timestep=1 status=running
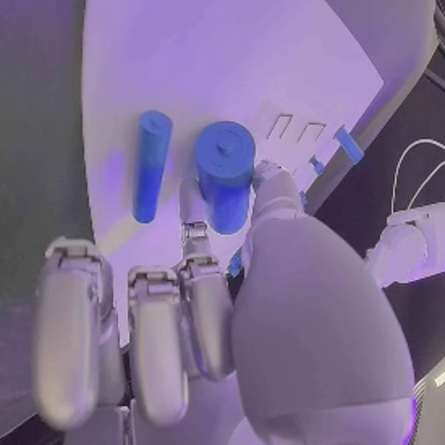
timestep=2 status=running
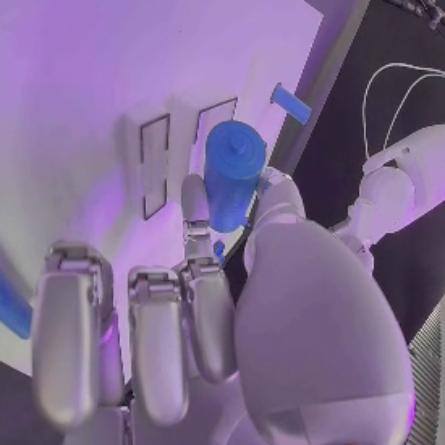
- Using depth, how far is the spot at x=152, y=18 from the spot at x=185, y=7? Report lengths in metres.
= 0.019
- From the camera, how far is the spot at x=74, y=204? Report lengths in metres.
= 0.094
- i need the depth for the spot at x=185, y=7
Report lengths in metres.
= 0.088
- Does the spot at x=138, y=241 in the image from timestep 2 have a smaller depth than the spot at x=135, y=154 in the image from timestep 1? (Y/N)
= N.
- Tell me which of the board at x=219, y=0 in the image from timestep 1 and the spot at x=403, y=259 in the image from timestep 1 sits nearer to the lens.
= board at x=219, y=0 in the image from timestep 1
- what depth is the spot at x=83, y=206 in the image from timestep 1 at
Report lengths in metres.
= 0.103
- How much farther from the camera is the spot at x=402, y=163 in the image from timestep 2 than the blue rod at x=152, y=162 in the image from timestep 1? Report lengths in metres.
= 0.173
